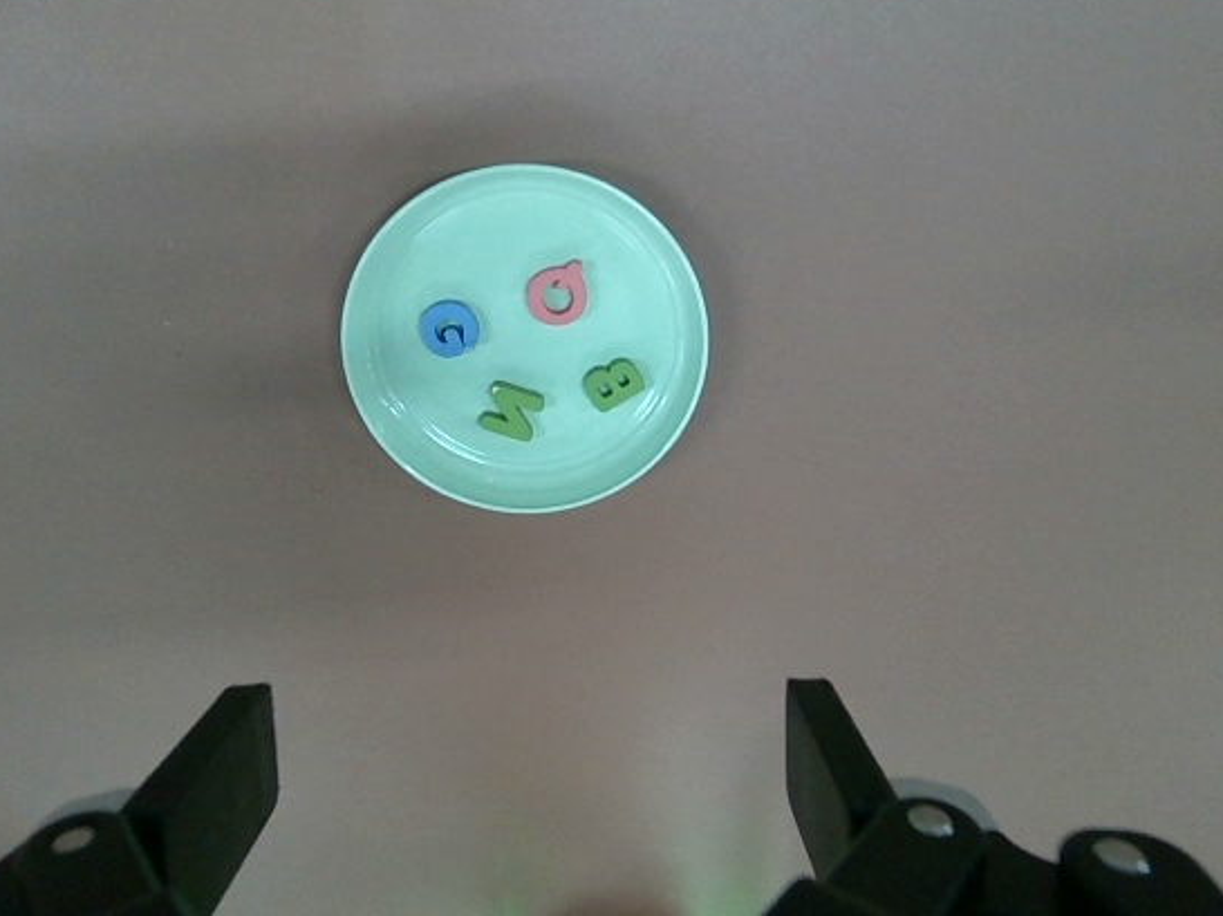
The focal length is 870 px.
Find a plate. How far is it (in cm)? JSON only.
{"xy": [525, 328], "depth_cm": 48.8}
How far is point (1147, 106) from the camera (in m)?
0.457
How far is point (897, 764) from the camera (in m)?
0.609
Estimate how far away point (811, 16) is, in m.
0.438
